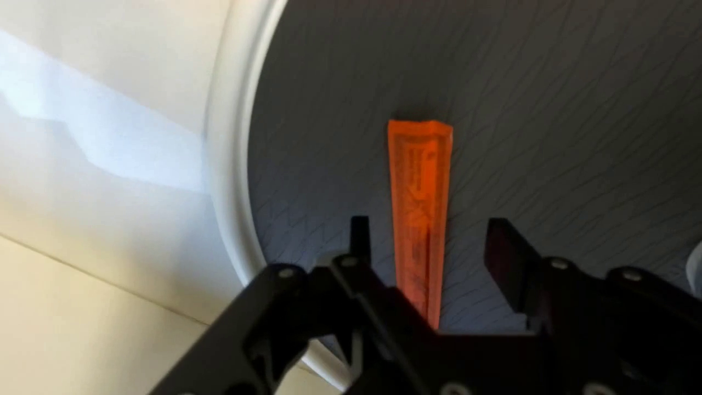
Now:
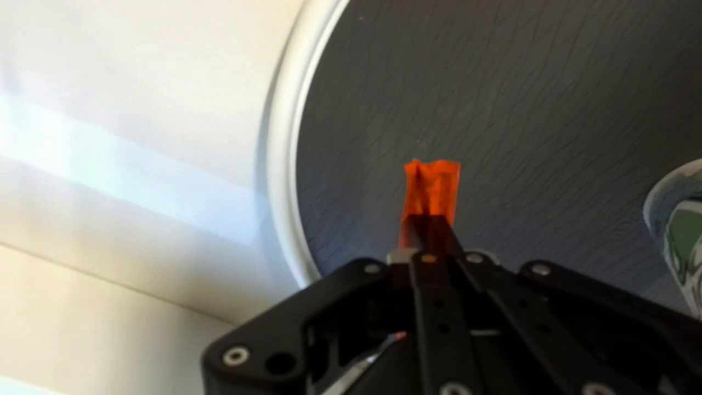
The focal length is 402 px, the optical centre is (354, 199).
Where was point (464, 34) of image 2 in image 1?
out of view
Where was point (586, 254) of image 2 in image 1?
hidden
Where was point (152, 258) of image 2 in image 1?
[67, 224]
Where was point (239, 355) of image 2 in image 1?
on the gripper
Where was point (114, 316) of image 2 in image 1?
[22, 284]
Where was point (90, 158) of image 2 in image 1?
out of view
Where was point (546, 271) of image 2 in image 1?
on the gripper
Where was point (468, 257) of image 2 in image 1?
on the gripper
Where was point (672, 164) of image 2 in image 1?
out of view
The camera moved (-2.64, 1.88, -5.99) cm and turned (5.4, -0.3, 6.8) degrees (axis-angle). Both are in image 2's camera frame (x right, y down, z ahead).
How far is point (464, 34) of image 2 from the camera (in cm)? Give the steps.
Match in image 1: out of view, so can't triangulate
Depth ~ 19.8 cm
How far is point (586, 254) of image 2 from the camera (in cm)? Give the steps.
Match in image 1: hidden, so can't triangulate
Depth ~ 26.5 cm
